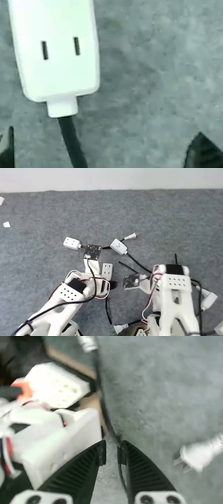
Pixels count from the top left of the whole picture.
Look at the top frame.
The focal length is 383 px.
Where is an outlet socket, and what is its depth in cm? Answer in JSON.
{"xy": [53, 31], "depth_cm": 14.0}
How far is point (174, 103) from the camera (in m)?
0.170
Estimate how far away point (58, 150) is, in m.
0.160
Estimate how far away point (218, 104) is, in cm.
17.4
